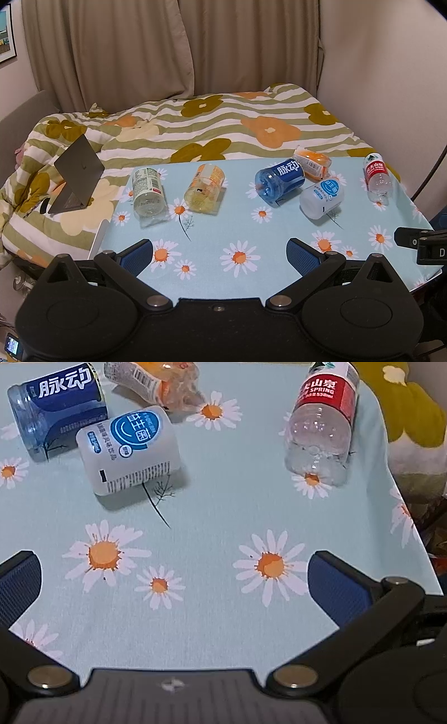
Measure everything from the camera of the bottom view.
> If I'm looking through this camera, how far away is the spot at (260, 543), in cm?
Approximately 35.1 centimeters.
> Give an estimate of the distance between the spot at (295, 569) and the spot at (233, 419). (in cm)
Approximately 17.6 centimeters.
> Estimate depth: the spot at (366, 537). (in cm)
Approximately 35.9 centimeters.
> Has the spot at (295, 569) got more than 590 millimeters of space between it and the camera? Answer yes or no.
No.
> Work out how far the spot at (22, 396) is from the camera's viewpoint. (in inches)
Approximately 12.8 inches.
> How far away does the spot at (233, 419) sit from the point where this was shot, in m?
Approximately 0.419 meters.
